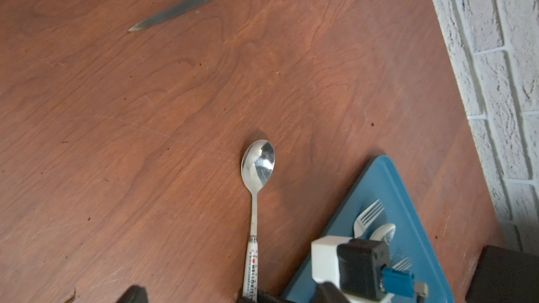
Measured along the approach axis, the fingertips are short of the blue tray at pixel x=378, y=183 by 25 cm.
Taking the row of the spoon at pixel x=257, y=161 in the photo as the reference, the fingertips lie below it.
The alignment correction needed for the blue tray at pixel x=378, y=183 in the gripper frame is 21 cm right and 13 cm down.
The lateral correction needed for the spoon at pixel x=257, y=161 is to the right.
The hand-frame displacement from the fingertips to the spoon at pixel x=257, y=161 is 2 cm right, 4 cm down and 16 cm forward.
